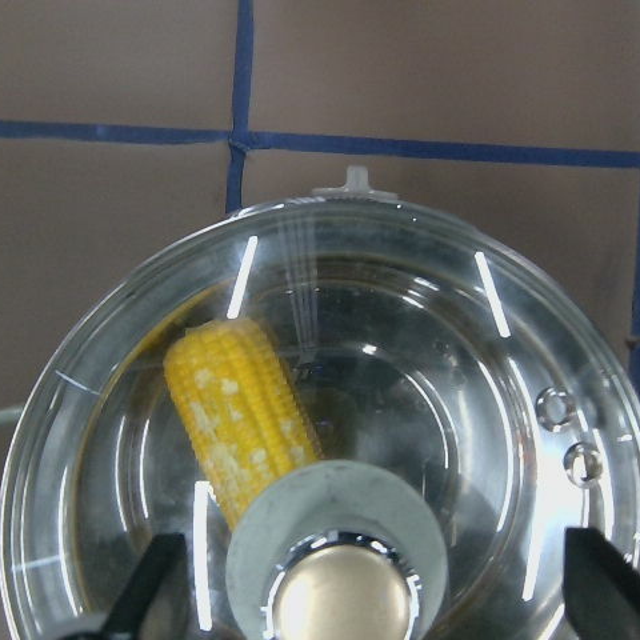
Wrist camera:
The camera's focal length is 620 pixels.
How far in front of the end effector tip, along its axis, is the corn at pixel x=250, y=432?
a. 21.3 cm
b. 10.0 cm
b
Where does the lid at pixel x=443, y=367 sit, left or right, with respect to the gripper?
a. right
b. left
a
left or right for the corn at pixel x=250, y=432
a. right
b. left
b
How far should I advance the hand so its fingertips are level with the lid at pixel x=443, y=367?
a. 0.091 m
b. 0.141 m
b
